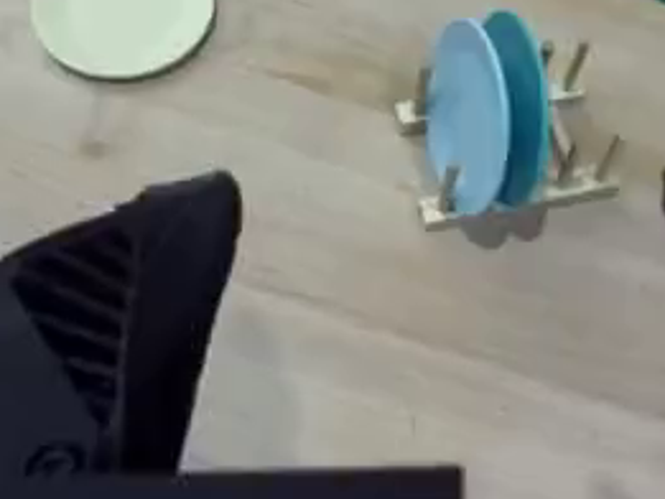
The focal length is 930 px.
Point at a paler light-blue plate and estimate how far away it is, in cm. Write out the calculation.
Pixel: (467, 108)
Endpoints: (467, 21), (467, 215)
Size in pixels = 215 − 21 = 194 px
True size ≈ 11.0 cm
Depth = focal length × true size ÷ size in pixels = 930 × 11.0 ÷ 194 = 52.7 cm
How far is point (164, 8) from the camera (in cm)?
61.7
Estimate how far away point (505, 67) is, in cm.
52.2
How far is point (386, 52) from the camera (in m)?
0.628
